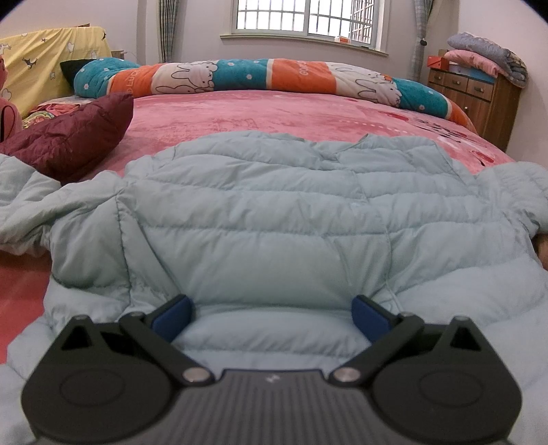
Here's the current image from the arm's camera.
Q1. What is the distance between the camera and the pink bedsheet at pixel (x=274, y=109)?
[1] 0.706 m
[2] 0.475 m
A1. 2

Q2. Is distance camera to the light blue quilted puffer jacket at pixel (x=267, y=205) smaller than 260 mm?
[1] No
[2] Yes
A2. 2

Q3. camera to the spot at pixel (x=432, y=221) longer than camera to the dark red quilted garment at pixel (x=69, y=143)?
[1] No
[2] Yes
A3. 1

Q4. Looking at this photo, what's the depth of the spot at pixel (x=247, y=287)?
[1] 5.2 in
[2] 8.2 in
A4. 1

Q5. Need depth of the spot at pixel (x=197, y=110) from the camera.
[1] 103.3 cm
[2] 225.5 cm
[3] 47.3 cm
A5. 3

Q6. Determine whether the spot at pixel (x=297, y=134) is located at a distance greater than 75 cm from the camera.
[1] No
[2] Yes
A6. 1

